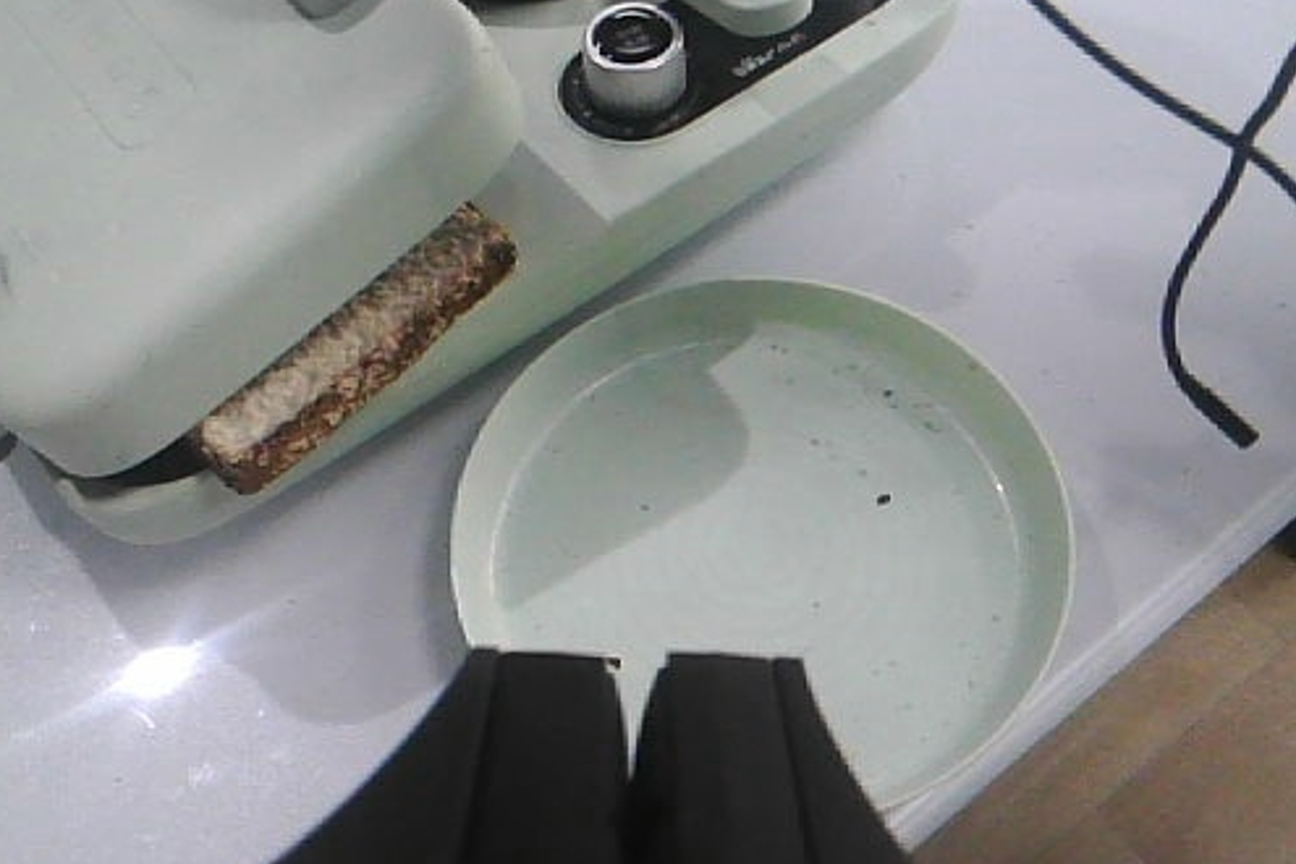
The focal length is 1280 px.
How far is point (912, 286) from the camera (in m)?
0.451
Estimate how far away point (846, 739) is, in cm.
36.4
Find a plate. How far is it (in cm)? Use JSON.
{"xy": [737, 467], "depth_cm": 41.2}
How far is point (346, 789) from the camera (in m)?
0.373
